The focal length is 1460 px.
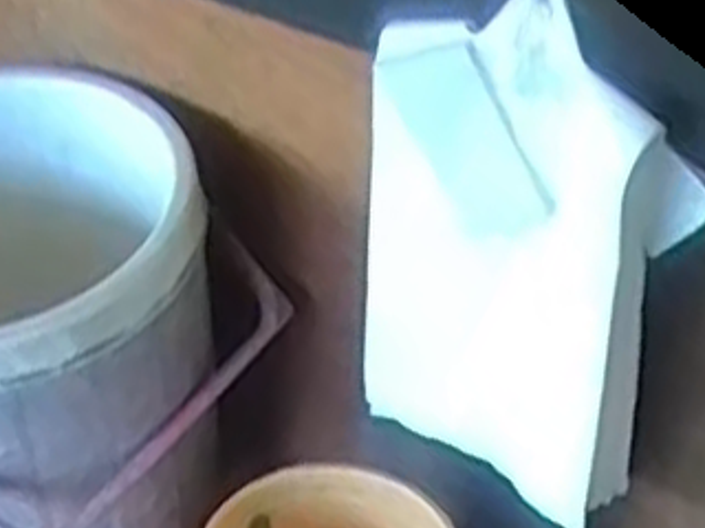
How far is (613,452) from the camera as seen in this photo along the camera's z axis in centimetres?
71.8

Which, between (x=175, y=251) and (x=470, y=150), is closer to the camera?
(x=470, y=150)

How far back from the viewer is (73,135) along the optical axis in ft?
3.02

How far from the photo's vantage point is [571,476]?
0.73 m

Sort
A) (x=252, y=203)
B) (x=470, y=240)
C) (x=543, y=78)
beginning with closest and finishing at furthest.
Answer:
(x=543, y=78) → (x=470, y=240) → (x=252, y=203)

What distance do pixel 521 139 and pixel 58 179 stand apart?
0.36 meters

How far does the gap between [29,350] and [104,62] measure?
240 millimetres

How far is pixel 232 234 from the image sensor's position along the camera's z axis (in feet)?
2.91

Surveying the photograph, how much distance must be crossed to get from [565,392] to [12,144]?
389 mm

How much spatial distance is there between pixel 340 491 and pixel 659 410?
0.630 feet

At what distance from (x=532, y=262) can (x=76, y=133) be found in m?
0.35

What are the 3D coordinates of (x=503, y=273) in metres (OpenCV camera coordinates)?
(0.073, 0.005, 0.717)

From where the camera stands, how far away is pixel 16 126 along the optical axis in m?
0.90

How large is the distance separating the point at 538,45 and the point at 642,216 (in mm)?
88

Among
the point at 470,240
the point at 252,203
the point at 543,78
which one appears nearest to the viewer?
the point at 543,78

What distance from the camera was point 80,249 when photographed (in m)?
0.94

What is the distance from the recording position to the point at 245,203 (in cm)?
89.2

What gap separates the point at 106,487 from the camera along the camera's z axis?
0.81 m

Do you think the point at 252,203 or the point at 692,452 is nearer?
the point at 692,452

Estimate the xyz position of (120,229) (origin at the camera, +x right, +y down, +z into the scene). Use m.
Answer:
(-0.152, -0.022, 0.950)

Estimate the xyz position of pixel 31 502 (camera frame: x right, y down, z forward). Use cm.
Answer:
(-18.1, 13.5, 81.3)

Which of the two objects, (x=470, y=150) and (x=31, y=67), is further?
(x=31, y=67)

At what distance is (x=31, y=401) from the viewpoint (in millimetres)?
743
